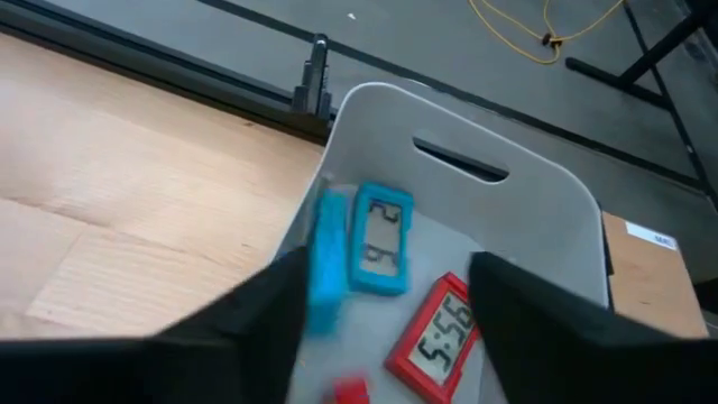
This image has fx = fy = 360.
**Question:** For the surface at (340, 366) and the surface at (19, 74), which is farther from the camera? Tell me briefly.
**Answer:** Farther: the surface at (19, 74)

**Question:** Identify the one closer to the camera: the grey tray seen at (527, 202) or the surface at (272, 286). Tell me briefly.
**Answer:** It looks like the surface at (272, 286) is nearer.

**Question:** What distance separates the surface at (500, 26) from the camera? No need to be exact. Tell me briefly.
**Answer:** About 87 inches from the camera.

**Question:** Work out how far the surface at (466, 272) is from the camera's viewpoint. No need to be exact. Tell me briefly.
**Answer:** Approximately 9 inches.

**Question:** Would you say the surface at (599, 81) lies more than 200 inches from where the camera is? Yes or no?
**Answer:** no

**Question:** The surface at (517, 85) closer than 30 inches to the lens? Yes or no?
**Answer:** no

